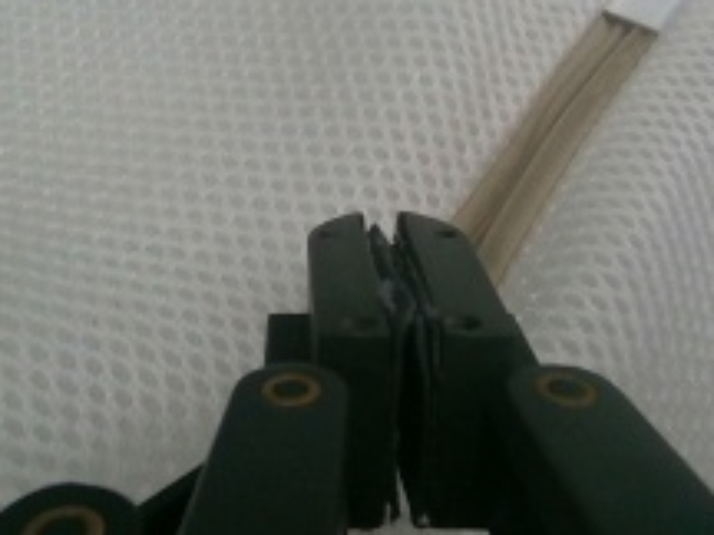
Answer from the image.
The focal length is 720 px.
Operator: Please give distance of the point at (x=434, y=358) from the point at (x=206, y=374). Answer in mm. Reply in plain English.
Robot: In the real scene, the point at (x=434, y=358) and the point at (x=206, y=374) are separated by 42 mm, point to point.
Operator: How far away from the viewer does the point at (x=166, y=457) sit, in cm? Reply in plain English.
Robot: The range from the camera to the point at (x=166, y=457) is 9.5 cm.
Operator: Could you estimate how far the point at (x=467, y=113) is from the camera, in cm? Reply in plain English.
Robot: From the viewpoint of this photo, the point at (x=467, y=113) is 14.2 cm away.
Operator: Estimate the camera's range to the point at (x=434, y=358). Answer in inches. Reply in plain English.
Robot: Relative to the camera, the point at (x=434, y=358) sits at a depth of 3.1 in.
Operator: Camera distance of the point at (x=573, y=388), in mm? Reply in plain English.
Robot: The distance between the lens and the point at (x=573, y=388) is 74 mm.
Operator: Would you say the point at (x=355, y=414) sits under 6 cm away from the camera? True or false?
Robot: False
